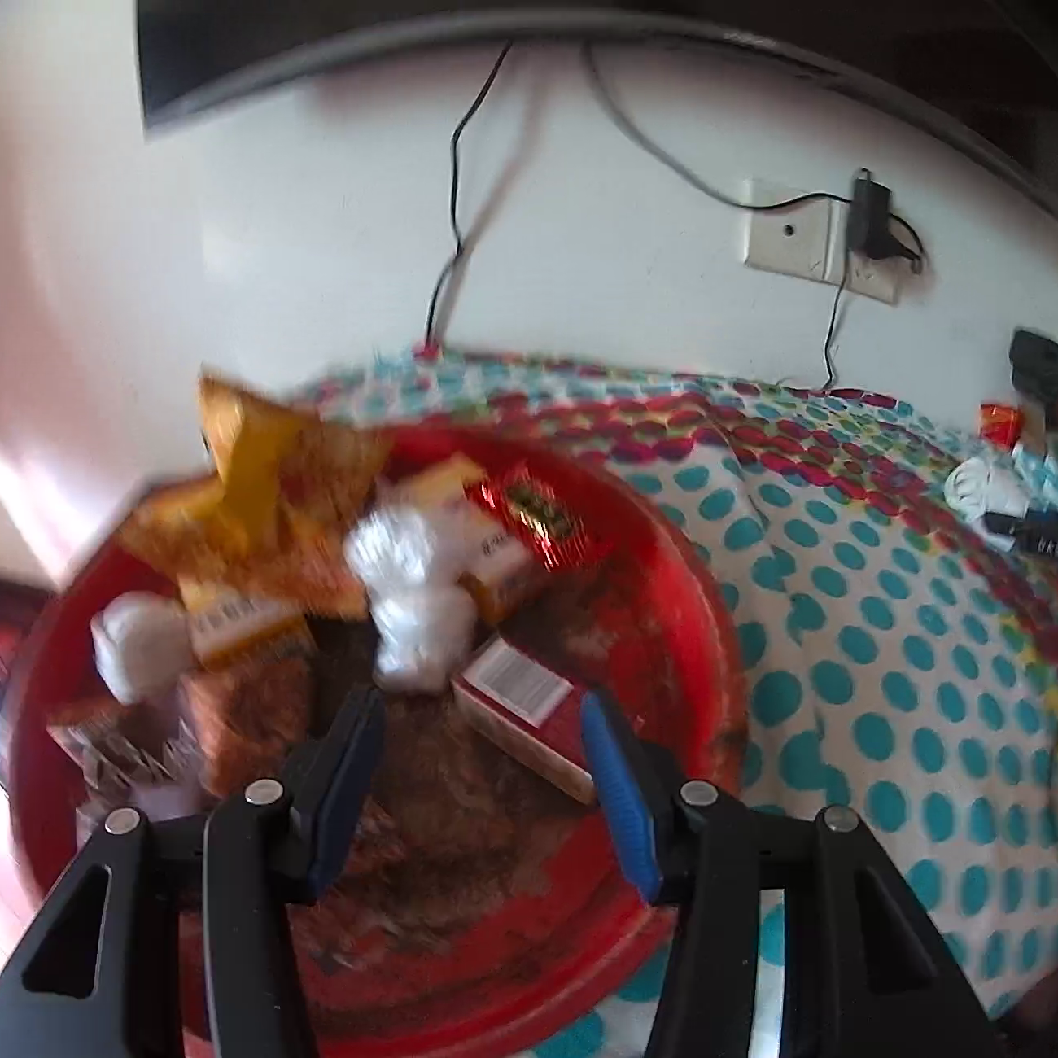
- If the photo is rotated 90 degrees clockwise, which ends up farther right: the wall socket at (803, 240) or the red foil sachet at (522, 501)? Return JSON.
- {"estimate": "the wall socket"}
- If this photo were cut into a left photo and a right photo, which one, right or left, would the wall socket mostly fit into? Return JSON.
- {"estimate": "right"}
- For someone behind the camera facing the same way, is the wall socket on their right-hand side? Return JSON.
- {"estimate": "yes"}
